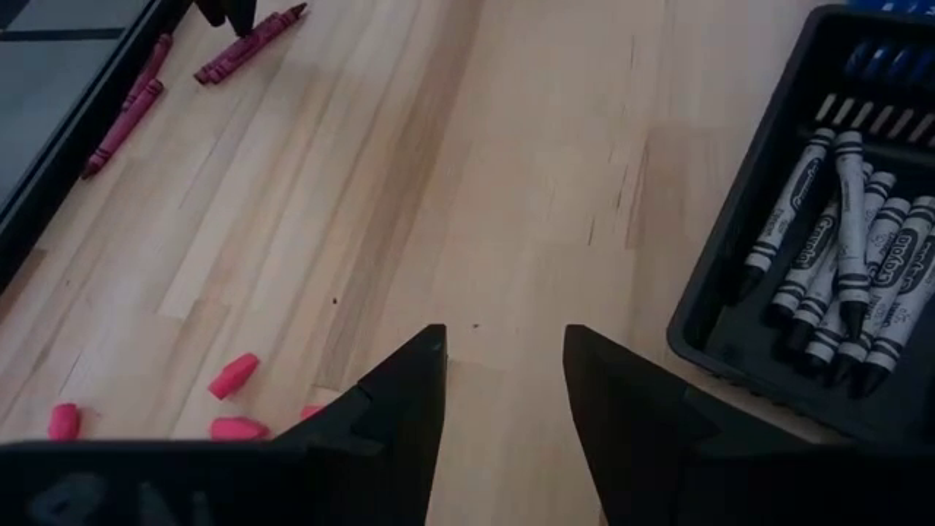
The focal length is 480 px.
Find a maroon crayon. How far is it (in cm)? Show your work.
Pixel: (132, 116)
Opposite edges: (83, 178), (158, 81)
Apparent size = sqrt((158 - 83)**2 + (178 - 81)**2) = 123 px
True size ~ 9.0 cm
Depth = focal length * true size / apparent size = 480 * 9.0 / 123 = 35.1 cm
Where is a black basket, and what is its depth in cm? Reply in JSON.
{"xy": [862, 60], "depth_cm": 18.6}
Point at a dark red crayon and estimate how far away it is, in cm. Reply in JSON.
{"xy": [164, 44], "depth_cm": 38.0}
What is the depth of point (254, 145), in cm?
31.1
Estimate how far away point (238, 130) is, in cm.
32.1
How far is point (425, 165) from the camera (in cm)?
26.8
